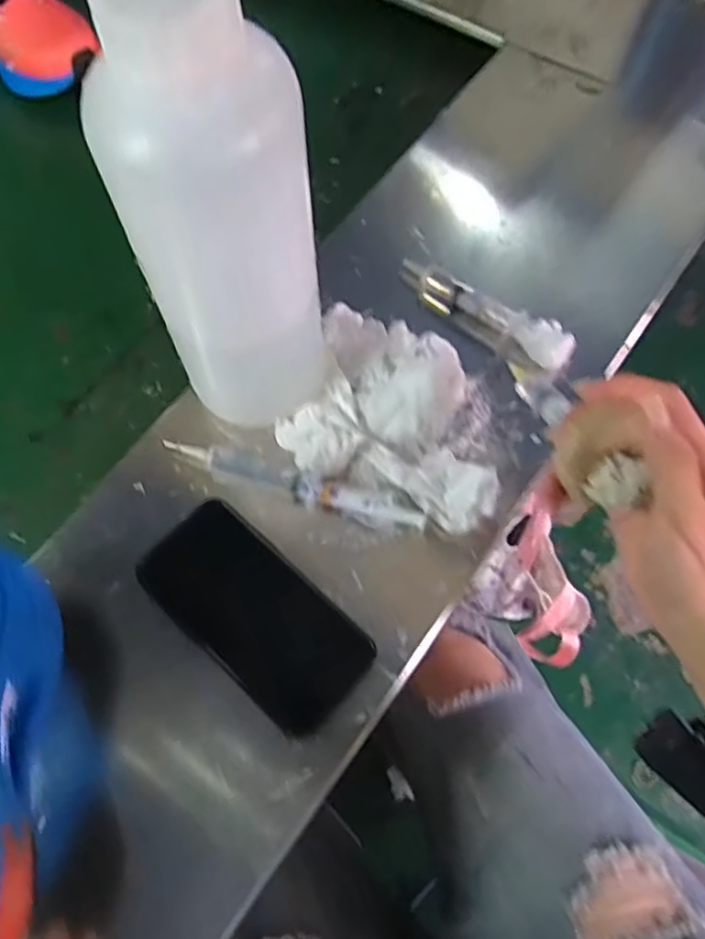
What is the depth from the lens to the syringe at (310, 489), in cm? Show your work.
Edge pixels: (163, 441), (426, 526)
Physical size parallel to the image plane: about 18.0 cm
Apparent size = sqrt((426 - 163)^2 + (526 - 441)^2) = 276 px
Focal length: about 640 px
Distance = focal length * physical size / apparent size = 640 * 18.0 / 276 = 41.7 cm
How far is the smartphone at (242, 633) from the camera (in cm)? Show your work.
Edge pixels: (172, 529), (343, 701)
Physical size parallel to the image plane: about 14.5 cm
Apparent size = sqrt((343 - 172)^2 + (701 - 529)^2) = 243 px
Distance = focal length * physical size / apparent size = 640 * 14.5 / 243 = 38.2 cm
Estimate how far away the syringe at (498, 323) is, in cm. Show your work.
Edge pixels: (401, 277), (572, 354)
Physical size parallel to the image plane: about 13.4 cm
Apparent size = sqrt((572 - 401)^2 + (354 - 277)^2) = 188 px
Distance = focal length * physical size / apparent size = 640 * 13.4 / 188 = 45.6 cm
